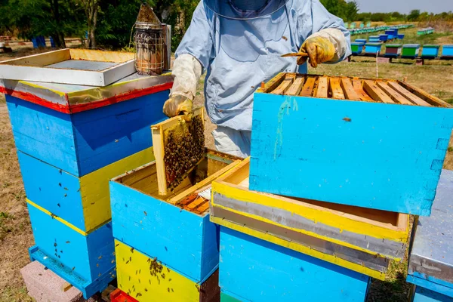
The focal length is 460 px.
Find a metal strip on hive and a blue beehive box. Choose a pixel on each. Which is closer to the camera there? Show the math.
Metal strip on hive: pixel (315, 226), depth ≈ 113.1 cm
Blue beehive box: pixel (84, 120), depth ≈ 153.4 cm
Compare the depths: 113.1 < 153.4
Closer: metal strip on hive
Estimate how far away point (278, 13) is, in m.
1.766
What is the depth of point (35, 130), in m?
1.666
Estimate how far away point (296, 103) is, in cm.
108.5
